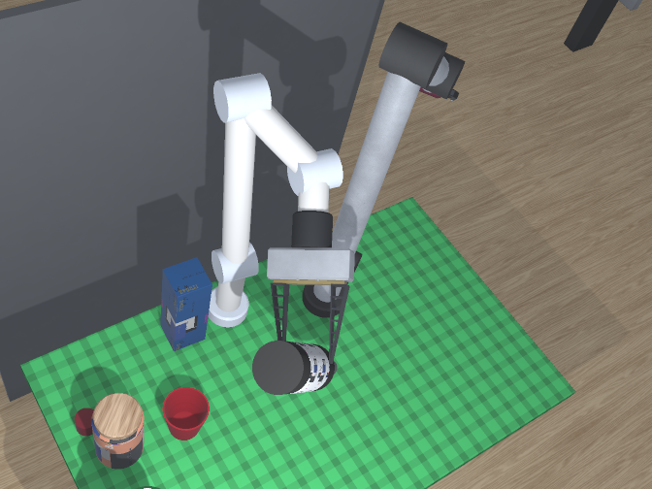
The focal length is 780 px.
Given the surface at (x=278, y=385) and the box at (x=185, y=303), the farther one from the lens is the box at (x=185, y=303).
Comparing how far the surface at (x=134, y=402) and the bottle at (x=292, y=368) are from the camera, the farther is the surface at (x=134, y=402).
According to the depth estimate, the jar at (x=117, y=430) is 1.26 m from the camera.
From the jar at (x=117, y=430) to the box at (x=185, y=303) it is 0.25 m.
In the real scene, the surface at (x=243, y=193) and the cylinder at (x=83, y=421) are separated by 0.50 m, point to point.
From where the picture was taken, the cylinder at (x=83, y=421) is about 1.38 m away.
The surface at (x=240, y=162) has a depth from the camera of 1.27 m.
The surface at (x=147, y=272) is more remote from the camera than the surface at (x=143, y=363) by 0.53 m.
